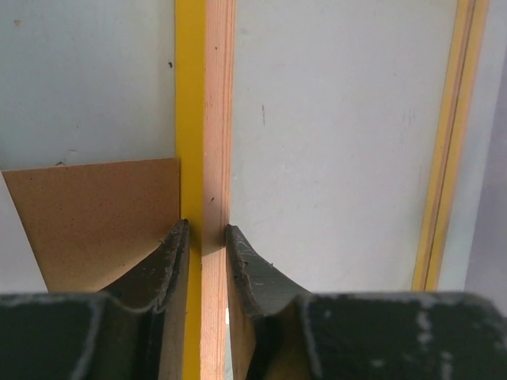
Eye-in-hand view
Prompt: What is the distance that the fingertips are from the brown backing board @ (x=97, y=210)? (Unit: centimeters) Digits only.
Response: 5.0

